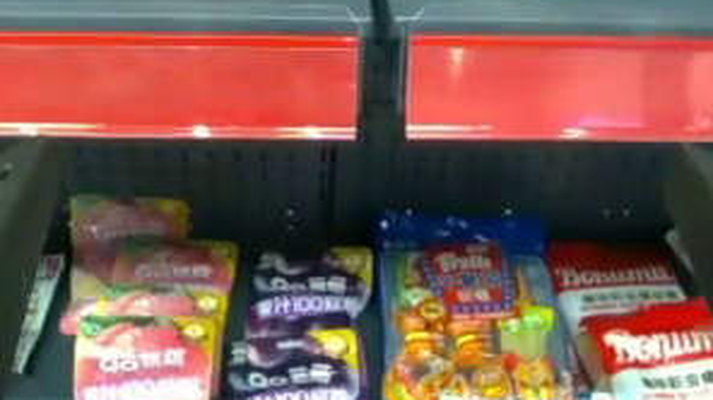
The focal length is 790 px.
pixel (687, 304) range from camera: 71.0cm
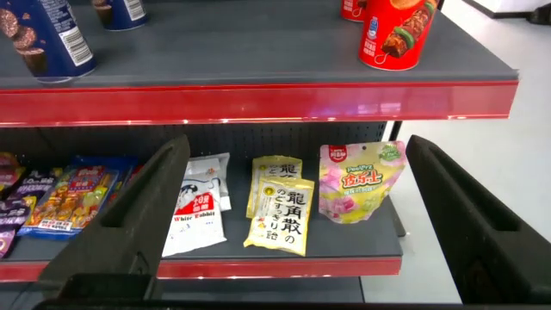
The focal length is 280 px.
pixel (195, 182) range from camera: 69.1cm
